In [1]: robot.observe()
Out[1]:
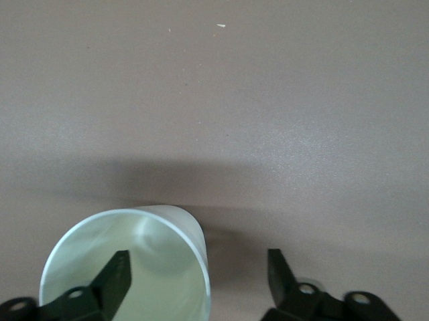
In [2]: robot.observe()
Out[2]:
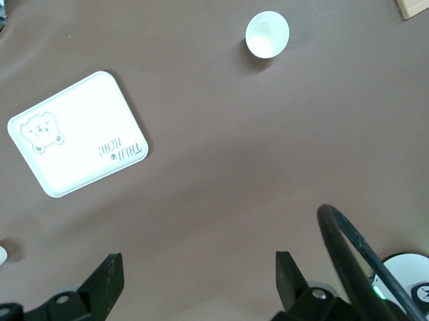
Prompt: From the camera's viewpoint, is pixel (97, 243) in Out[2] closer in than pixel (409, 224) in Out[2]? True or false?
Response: false

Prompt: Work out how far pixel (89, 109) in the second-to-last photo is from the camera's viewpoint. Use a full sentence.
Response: Seen from the camera, pixel (89, 109) in the second-to-last photo lies at a depth of 196 mm.

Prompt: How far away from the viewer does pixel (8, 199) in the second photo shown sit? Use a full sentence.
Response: Pixel (8, 199) in the second photo shown has a depth from the camera of 684 mm.

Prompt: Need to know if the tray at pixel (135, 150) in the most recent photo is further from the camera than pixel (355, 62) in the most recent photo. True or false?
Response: true

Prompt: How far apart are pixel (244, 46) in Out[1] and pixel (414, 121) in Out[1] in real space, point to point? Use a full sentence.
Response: Measured point to point, pixel (244, 46) in Out[1] and pixel (414, 121) in Out[1] are 133 mm apart.

